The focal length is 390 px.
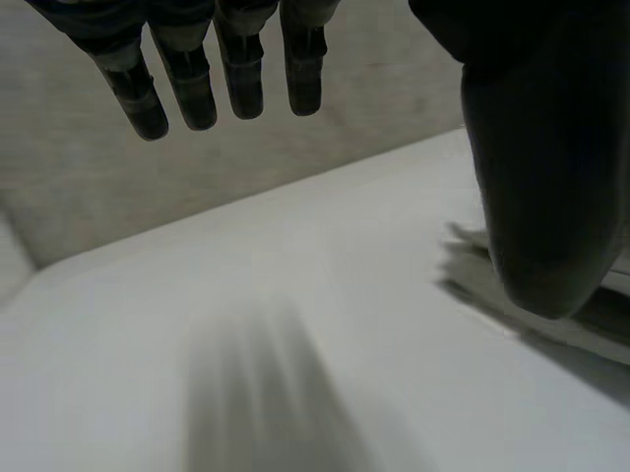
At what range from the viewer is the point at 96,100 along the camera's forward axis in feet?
2.008

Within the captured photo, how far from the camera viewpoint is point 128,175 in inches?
25.77

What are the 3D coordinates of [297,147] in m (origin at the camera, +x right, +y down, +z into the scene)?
(-0.034, -0.173, 0.725)

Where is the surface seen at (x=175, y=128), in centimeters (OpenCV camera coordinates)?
(-23.8, -18.9, 65.4)

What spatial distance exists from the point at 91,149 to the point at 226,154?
21.8cm

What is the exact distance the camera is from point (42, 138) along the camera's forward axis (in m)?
0.605

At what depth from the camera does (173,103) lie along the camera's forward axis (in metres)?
0.639

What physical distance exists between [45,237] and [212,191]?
28.5cm

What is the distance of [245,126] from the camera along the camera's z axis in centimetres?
68.7

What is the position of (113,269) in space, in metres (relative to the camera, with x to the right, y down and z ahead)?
(-0.292, 0.044, 0.555)

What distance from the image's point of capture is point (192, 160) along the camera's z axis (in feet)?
2.223

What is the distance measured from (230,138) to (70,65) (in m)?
0.262

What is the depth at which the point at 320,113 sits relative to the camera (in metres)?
0.720

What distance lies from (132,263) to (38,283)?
149mm

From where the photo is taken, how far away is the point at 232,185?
0.708 meters

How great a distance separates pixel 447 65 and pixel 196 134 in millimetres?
507

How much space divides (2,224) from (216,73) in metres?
0.423

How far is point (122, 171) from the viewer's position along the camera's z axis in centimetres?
65.1
